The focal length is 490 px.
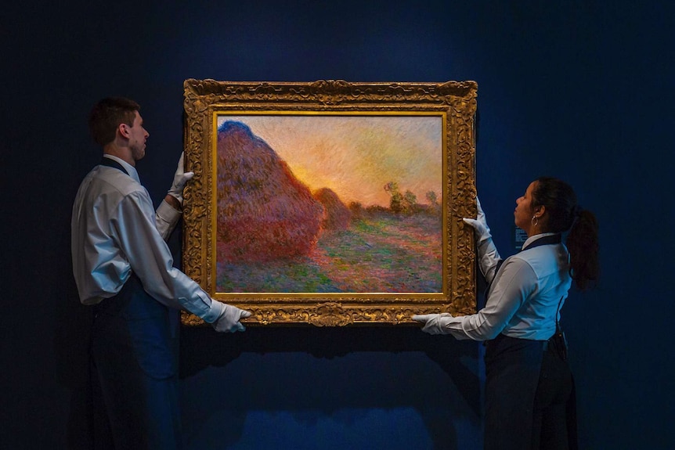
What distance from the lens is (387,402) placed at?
2156 mm

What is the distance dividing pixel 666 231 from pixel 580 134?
59 cm

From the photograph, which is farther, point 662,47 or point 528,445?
point 662,47

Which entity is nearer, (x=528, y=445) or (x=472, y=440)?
(x=528, y=445)

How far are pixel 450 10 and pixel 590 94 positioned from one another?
0.73 meters

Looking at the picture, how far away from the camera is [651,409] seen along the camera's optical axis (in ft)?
7.23

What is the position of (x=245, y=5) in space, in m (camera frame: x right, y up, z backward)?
(-0.40, 0.96, -2.17)

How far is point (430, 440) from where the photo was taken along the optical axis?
7.08 feet

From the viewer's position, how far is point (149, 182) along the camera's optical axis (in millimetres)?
2145

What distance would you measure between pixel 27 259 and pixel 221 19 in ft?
4.42

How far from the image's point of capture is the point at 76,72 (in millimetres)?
2158

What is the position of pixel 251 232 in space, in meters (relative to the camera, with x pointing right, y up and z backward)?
(-0.36, -0.03, -2.09)

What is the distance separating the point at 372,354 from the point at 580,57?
1617mm

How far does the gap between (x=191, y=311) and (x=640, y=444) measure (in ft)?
6.72

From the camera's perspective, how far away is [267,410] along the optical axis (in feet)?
7.04

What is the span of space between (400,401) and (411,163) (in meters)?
1.04

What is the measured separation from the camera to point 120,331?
5.74ft

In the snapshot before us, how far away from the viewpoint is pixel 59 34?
216 cm

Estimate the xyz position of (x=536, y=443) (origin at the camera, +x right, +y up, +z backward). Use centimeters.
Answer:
(72, -78, -177)

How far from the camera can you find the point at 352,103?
2104 millimetres

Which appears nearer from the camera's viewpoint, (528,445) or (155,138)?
(528,445)
